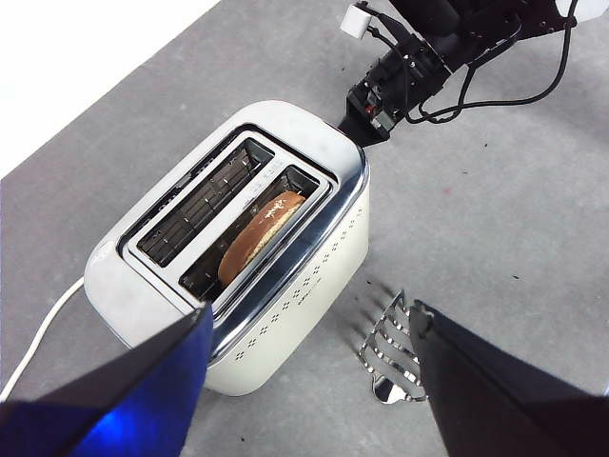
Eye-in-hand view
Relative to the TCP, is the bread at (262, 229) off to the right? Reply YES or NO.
NO.
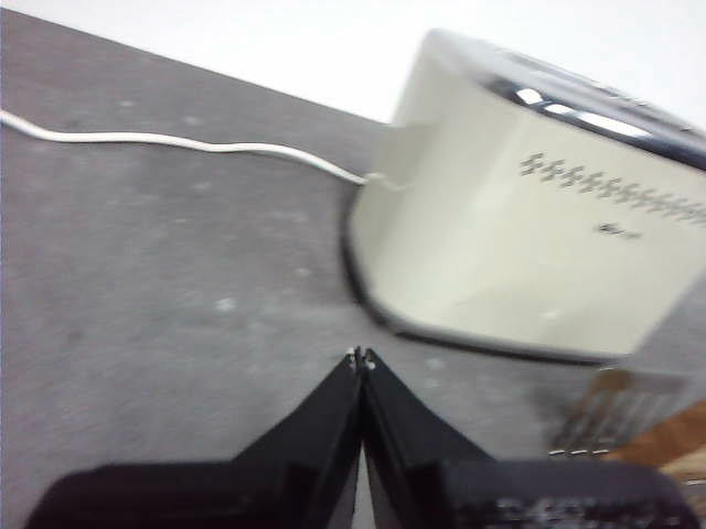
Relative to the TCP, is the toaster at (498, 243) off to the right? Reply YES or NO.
YES.
